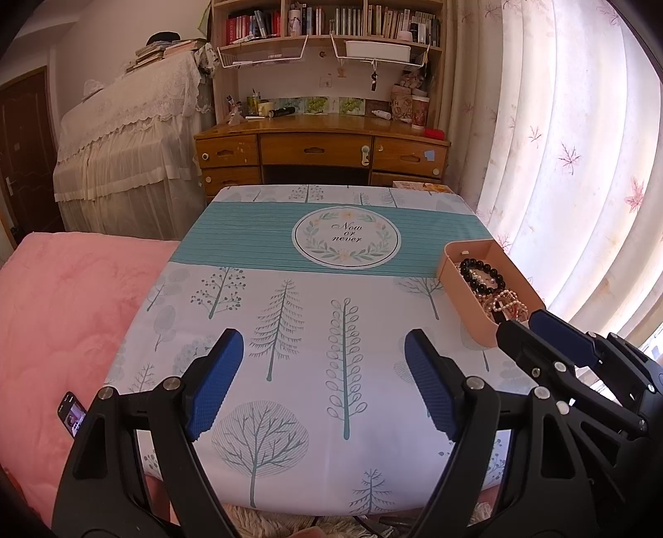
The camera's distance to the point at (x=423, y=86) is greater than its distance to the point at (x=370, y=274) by 74.1 cm.
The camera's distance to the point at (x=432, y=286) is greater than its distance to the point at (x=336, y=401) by 13.3 cm.
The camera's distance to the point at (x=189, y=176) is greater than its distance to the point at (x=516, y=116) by 70.9 cm.
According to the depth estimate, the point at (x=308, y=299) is 35.6 cm from the camera.
